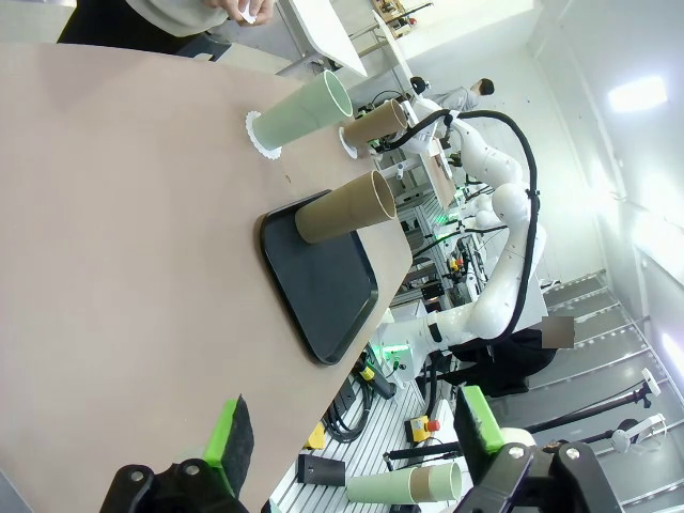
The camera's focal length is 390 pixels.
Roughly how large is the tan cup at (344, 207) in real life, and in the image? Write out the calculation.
Physical span: about 17.0 cm
Edges: (296, 223), (390, 192)
Span in the image = sqrt((390 - 296)^2 + (223 - 192)^2) = 99 px
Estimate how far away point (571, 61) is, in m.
3.196
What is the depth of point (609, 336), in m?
3.788
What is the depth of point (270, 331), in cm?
51.9
